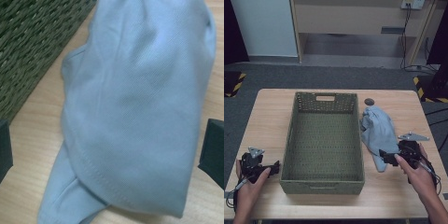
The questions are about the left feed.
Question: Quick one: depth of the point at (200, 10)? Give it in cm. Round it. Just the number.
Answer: 18

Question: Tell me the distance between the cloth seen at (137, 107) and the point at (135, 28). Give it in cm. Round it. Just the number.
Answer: 5

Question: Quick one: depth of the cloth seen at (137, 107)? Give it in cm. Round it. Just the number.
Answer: 14

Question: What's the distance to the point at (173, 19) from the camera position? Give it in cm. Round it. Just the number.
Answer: 15

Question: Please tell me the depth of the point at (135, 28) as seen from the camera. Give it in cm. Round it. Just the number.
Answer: 14

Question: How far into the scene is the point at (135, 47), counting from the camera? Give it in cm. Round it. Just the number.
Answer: 14

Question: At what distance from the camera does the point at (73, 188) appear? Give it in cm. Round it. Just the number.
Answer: 15

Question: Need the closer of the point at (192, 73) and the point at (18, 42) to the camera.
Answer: point at (192, 73)

